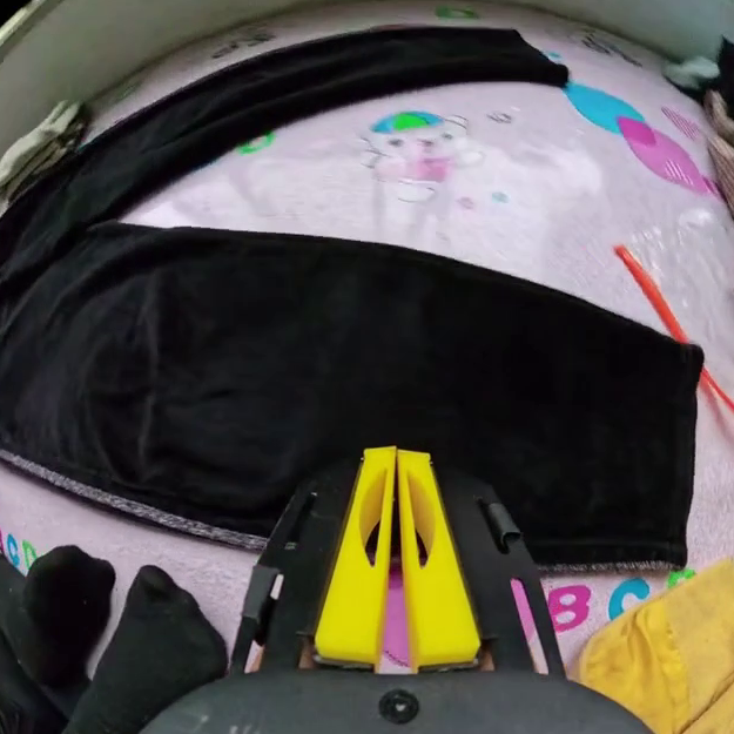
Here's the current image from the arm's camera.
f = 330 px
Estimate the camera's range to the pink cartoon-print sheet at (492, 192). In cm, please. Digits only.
31
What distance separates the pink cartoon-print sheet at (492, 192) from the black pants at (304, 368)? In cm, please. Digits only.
26
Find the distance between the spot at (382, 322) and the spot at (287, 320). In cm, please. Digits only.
8
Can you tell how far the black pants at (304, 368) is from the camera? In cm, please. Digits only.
27
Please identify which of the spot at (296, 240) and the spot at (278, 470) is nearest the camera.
spot at (278, 470)
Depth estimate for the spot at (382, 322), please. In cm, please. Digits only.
28
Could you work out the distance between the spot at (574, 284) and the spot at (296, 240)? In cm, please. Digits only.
26
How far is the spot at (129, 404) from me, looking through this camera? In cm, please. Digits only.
29
